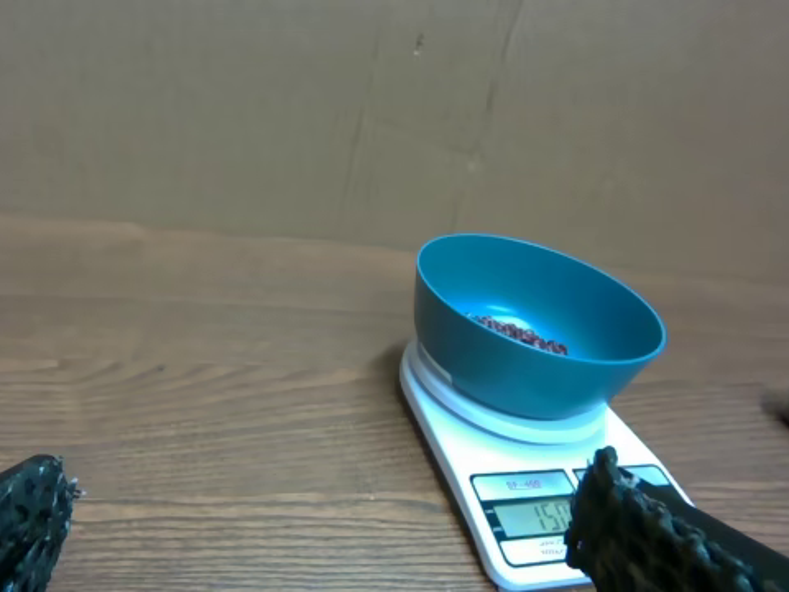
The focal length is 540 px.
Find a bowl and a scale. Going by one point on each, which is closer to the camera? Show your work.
Bowl: at (490, 277), depth ≈ 44.2 cm
Scale: at (513, 459), depth ≈ 33.1 cm
Depths: 33.1 < 44.2
Answer: scale
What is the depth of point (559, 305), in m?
0.430
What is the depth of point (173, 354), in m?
0.399
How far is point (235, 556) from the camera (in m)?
0.268
